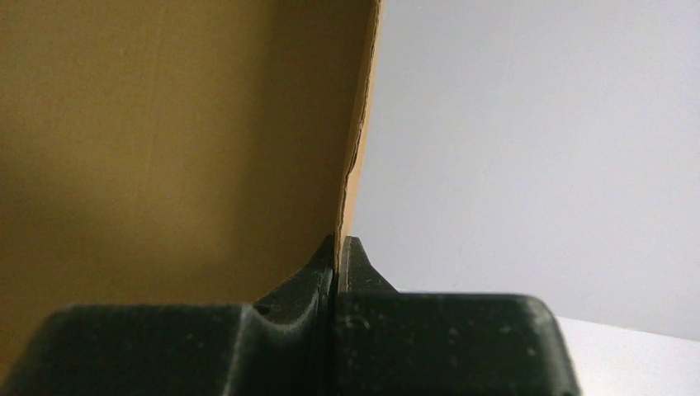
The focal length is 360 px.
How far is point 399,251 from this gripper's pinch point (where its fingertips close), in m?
0.64

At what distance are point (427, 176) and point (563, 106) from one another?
243mm

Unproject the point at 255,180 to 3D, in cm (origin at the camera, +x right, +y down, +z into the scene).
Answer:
(-4.9, -0.8, 17.2)

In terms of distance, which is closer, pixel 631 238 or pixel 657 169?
pixel 657 169

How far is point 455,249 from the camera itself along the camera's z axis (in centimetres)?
73.8

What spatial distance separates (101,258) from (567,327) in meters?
0.86

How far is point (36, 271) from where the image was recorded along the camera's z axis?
0.561 ft

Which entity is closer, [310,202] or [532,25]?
[310,202]

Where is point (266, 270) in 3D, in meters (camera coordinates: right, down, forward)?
(-0.043, 0.035, 0.172)

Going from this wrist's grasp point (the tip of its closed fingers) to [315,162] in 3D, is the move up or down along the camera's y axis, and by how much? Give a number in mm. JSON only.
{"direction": "up", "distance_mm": 35}

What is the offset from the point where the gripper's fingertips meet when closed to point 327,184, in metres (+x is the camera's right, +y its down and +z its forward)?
(-0.008, -0.024, 0.023)

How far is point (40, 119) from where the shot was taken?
0.546ft

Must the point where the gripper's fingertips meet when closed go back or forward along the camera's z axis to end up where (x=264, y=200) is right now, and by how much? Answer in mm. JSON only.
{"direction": "forward", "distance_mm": 23}

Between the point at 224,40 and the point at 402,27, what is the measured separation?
1.413ft

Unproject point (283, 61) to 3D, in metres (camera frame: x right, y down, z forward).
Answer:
(-0.035, -0.064, 0.169)

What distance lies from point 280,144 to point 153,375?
149 millimetres

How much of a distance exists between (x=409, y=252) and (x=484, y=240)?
15.6cm

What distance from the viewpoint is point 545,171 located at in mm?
606

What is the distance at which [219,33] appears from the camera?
16.8cm

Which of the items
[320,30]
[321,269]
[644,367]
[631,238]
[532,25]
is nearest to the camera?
[321,269]

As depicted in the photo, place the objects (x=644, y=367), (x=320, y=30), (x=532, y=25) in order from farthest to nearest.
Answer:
(x=644, y=367)
(x=532, y=25)
(x=320, y=30)

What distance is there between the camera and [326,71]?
170mm

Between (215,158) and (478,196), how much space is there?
571 millimetres

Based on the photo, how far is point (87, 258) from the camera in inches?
6.83

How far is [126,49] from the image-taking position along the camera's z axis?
0.555 feet

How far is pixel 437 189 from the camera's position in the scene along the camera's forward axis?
2.206 feet
